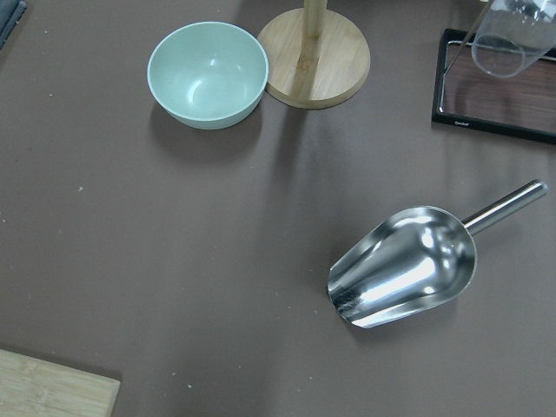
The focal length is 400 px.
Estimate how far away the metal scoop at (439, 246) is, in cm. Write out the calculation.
True span ~ 9.2 cm
Edges: (426, 207), (456, 296)
Apparent span = sqrt((456 - 426)**2 + (296 - 207)**2) = 94 px
Depth = focal length * true span / apparent span = 400 * 9.2 / 94 = 39.1 cm
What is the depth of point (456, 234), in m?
0.401
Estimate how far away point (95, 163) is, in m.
0.476
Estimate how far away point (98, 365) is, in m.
0.402
